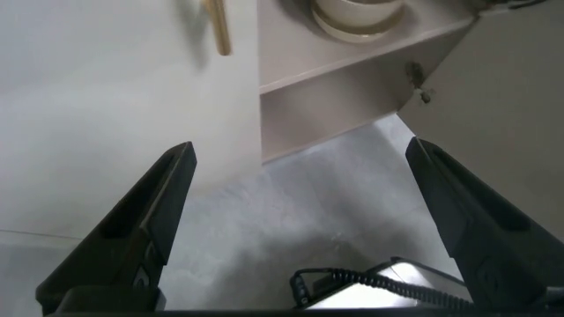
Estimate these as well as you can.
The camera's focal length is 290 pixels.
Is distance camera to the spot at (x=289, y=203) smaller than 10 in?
No.

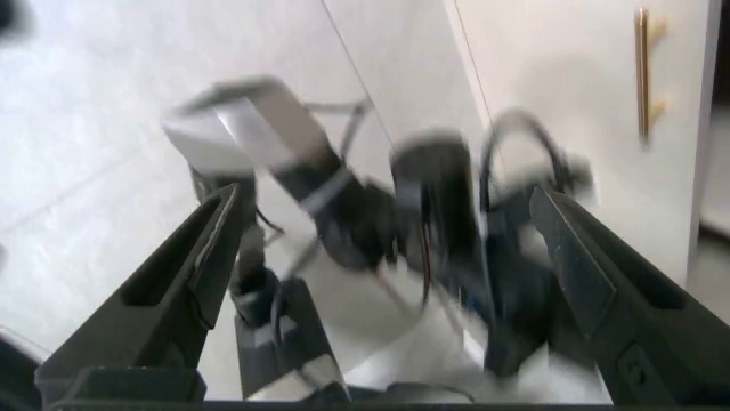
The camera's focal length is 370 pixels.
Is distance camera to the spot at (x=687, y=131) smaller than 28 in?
Yes.

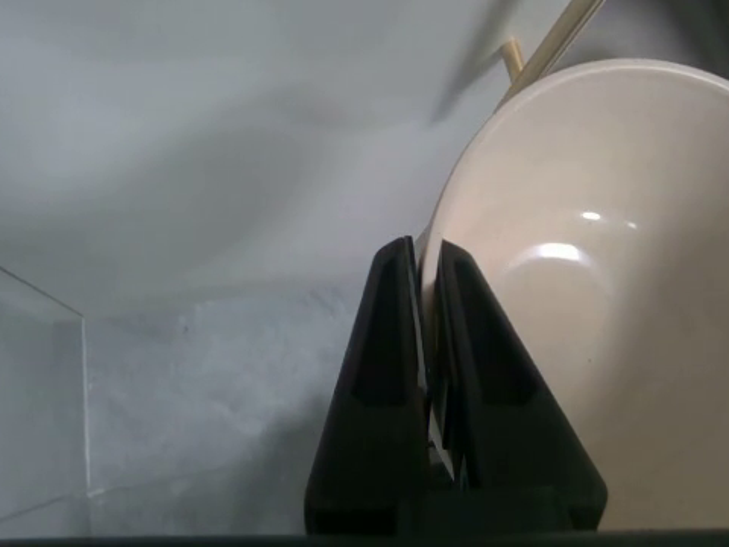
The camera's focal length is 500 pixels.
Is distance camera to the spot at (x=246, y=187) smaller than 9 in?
No.

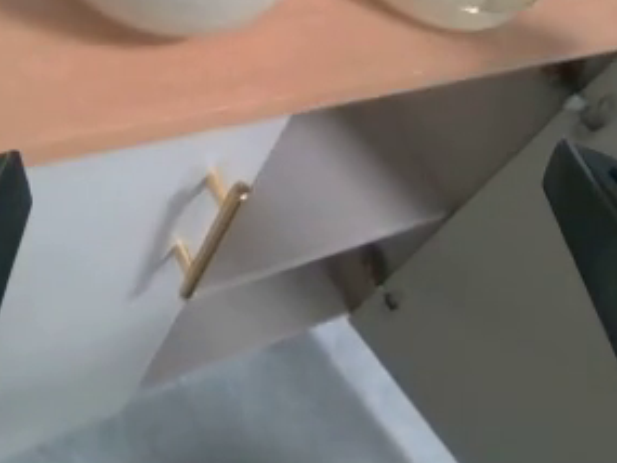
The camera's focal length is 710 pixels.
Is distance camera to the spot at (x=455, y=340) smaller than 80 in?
Yes.

